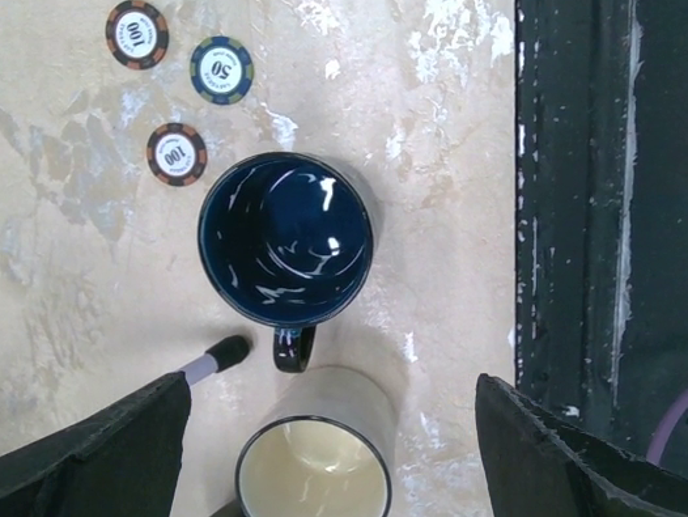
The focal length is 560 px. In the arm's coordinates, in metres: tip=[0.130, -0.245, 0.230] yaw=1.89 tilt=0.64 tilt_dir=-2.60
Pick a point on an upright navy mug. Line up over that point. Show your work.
Upright navy mug: at (284, 241)
Where the gripper would land: (401, 258)
Gap right in the picture: about -0.074 m
Gap up in the picture: about 0.011 m
Picture right, in the arm's axes = (cos(yaw), sin(yaw)) = (cos(1.89), sin(1.89)) = (-0.314, 0.949)
Picture up, in the arm's axes = (-sin(yaw), cos(yaw)) = (-0.949, -0.314)
Move = gap right * picture right + gap up * picture up = -0.074 * (-0.314, 0.949) + 0.011 * (-0.949, -0.314) = (0.013, -0.074) m
Goal = tip + move = (0.130, -0.245) + (0.013, -0.074) = (0.143, -0.319) m
Distance to move = sqrt(0.013^2 + (-0.074)^2) = 0.075 m
Lined up before moving (within 0.02 m)? 0.075 >= 0.02, so no
